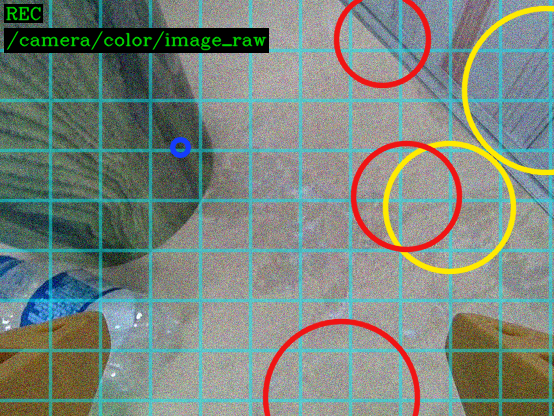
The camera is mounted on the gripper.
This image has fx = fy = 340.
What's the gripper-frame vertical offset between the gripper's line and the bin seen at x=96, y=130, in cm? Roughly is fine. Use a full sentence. Relative to where the jaws point in the wrist view, the bin seen at x=96, y=130 is 3cm up.
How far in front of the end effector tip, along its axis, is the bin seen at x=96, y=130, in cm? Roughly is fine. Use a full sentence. The bin seen at x=96, y=130 lies ahead of the gripper tips, along the gripper axis, by 10cm.
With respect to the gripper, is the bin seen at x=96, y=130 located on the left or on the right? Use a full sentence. With respect to the fingers, the bin seen at x=96, y=130 is located on the left.
